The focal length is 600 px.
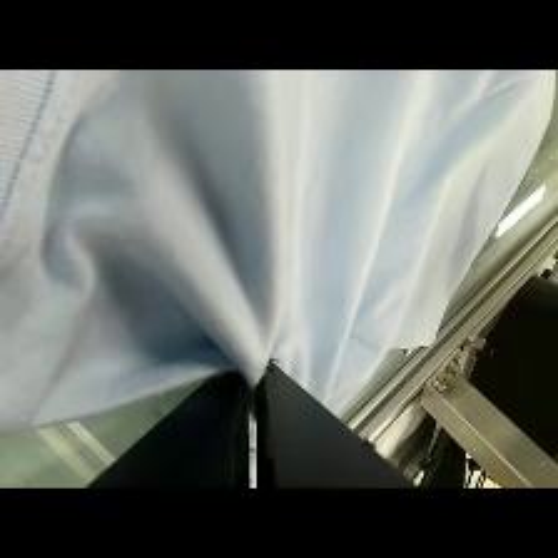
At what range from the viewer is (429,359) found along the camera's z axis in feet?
1.170

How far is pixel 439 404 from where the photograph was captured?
35.4 centimetres

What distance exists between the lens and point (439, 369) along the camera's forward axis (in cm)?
36.5

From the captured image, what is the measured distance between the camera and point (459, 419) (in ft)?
1.136

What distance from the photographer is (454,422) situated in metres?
0.348

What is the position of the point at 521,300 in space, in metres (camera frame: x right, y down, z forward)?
(0.182, 0.008, 0.417)

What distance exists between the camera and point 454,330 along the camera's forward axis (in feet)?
1.221

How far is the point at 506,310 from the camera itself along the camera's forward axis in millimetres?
417

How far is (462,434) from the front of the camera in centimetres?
34.5

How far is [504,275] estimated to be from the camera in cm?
40.5
